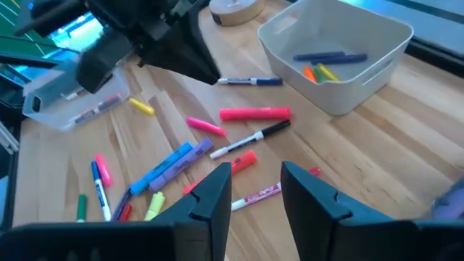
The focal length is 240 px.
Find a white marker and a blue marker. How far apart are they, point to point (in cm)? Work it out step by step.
White marker: pixel (272, 189), depth: about 32.0 cm
Blue marker: pixel (139, 185), depth: about 36.9 cm
Gap in the image plane: about 20.3 cm
Depth gap = 36.9 - 32.0 = 4.9 cm
Distance = sqrt(gap in the image plane^2 + depth gap^2) = sqrt(20.3^2 + 4.9^2) = 20.9 cm
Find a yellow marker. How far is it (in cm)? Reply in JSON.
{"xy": [156, 202], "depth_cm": 34.5}
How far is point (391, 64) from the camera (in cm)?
31.9
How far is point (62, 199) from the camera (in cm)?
42.1
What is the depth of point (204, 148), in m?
0.378
